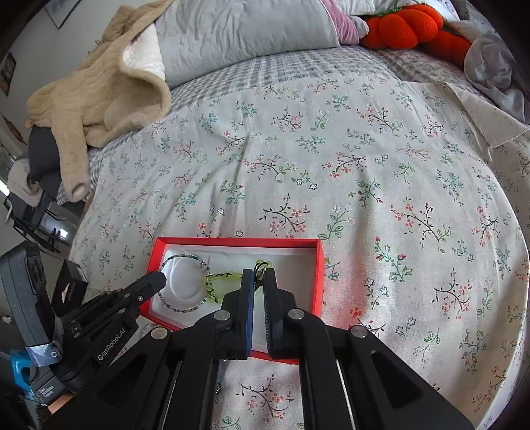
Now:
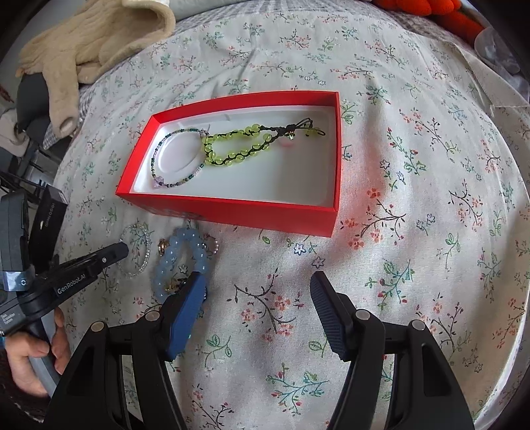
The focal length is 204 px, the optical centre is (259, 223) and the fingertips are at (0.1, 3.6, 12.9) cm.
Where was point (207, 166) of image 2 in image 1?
[209, 301]
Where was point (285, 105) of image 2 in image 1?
[273, 247]
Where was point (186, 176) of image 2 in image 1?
[192, 307]
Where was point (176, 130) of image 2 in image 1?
[181, 254]
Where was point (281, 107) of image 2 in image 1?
[269, 250]
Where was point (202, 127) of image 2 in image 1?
[203, 258]
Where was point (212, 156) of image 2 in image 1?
[213, 295]
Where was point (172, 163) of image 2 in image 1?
[180, 289]
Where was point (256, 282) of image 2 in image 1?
[257, 382]
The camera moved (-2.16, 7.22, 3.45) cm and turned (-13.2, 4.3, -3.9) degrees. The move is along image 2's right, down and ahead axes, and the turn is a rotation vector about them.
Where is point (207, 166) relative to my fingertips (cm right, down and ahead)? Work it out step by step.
Same point in image 1: (209, 301)
Lens distortion: too large to triangulate
Estimated depth ≈ 15.2 cm
Right of the camera ≈ -4.1 cm
Down from the camera ≈ -4.5 cm
From the fingertips = (right, down, depth) − fingertips = (-4.1, -4.5, 15.2) − (0.1, 3.6, 12.9) = (-4.2, -8.1, 2.3) cm
Between the fingers? no
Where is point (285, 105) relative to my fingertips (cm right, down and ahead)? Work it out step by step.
Same point in image 1: (273, 247)
Lens distortion: too large to triangulate
Estimated depth ≈ 13.8 cm
Right of the camera ≈ 2.1 cm
Down from the camera ≈ -9.2 cm
From the fingertips = (right, down, depth) − fingertips = (2.1, -9.2, 13.8) − (0.1, 3.6, 12.9) = (2.0, -12.8, 0.9) cm
Between the fingers? no
